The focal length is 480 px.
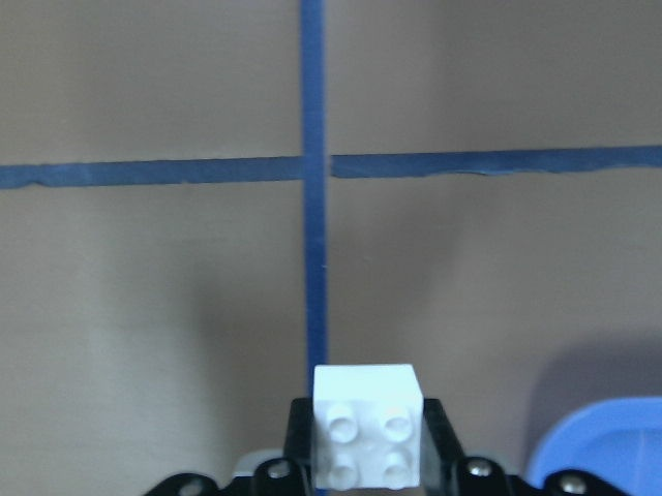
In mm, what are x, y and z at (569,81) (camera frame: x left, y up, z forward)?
(-104, 74, 211)

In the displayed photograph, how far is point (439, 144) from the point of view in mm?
215

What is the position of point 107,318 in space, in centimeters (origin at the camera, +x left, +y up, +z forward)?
(10.9, -3.4, 22.8)

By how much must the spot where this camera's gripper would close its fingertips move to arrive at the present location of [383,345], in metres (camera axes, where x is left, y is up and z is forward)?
(-0.011, 0.011, 0.068)

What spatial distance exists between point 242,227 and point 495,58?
0.446 feet

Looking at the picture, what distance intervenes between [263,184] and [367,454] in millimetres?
124

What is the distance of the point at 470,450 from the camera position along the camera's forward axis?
238 mm

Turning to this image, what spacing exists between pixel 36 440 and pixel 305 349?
14.1 cm

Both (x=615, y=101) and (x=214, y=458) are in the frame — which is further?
(x=214, y=458)

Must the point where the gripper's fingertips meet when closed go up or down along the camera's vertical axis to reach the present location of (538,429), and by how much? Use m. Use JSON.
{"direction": "down", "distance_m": 0.032}

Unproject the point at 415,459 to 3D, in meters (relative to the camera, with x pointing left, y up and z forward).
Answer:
(-0.024, -0.065, 0.146)

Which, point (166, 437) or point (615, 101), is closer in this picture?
point (615, 101)

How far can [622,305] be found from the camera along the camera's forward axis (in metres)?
0.227

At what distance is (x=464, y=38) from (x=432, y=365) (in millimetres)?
150

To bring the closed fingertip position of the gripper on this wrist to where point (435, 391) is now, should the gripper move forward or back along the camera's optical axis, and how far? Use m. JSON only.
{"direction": "forward", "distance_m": 0.072}

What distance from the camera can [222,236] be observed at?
22.0cm

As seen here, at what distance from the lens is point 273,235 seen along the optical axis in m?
0.220

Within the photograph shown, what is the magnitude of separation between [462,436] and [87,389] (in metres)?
0.186

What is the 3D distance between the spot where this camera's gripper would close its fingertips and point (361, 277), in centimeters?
7.7

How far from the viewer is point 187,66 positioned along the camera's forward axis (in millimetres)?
210

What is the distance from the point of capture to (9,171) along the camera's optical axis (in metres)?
0.215

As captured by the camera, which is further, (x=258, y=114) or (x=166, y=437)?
(x=166, y=437)

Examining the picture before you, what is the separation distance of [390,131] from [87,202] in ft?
0.464

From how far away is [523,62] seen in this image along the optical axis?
21.0cm

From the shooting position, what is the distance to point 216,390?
0.233m
